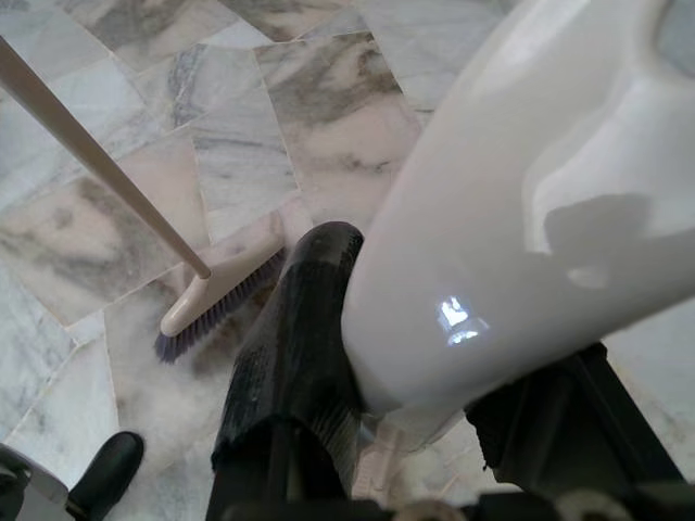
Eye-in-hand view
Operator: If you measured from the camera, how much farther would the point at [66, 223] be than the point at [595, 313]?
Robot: about 31.2 inches
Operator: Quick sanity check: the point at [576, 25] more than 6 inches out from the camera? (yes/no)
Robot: no
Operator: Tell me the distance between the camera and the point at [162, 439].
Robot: about 27.2 inches
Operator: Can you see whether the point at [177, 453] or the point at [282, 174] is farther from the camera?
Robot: the point at [282, 174]
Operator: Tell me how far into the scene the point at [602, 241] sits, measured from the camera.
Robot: about 2.6 inches
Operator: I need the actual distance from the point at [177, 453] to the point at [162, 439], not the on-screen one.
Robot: about 1.4 inches
